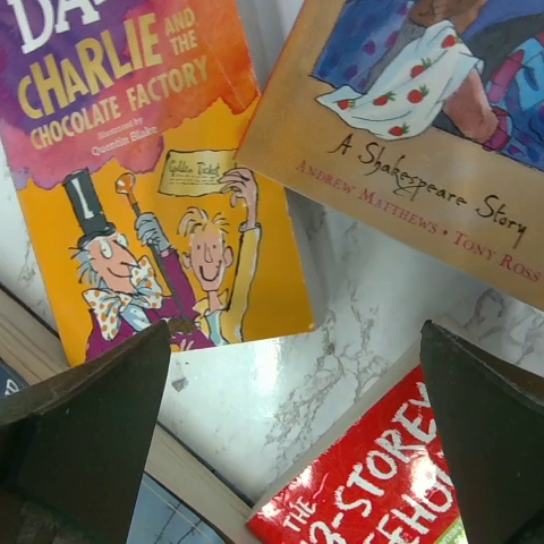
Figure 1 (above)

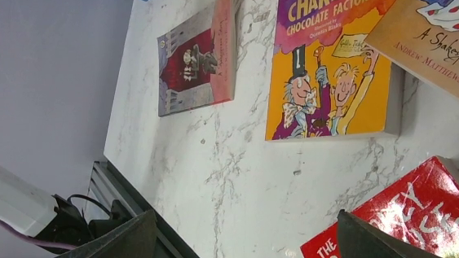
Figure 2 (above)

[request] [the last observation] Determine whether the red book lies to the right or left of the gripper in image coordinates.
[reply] Right.
